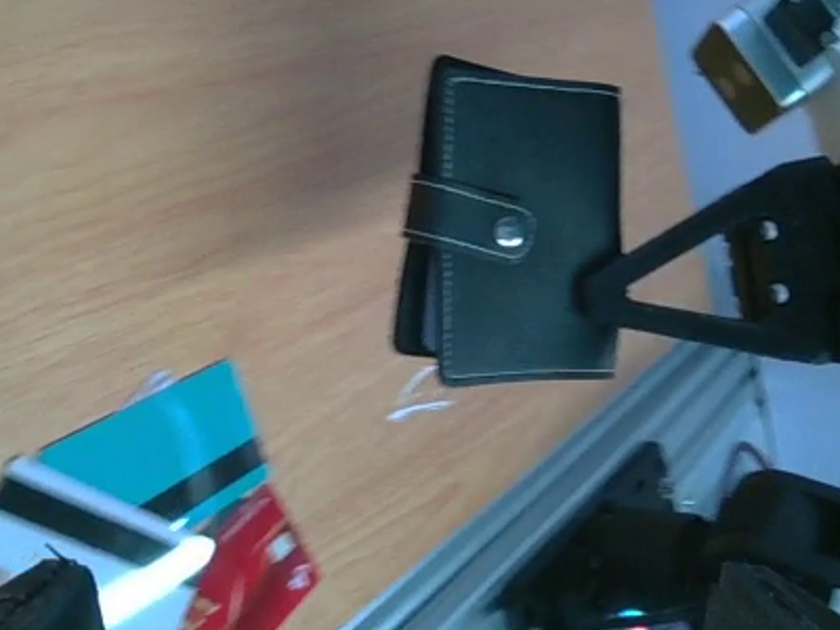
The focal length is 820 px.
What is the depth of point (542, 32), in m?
0.519
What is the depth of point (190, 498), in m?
0.315
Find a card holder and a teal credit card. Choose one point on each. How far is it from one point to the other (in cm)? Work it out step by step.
Card holder: at (513, 200), depth ≈ 28.1 cm
Teal credit card: at (177, 452), depth ≈ 31.3 cm
Offset across the image ≈ 15.4 cm
Depth offset = 31.3 − 28.1 = 3.2 cm
Total distance = √(offset across the image² + depth offset²) = √(15.4² + 3.2²) = 15.7 cm
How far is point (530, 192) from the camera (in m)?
0.284
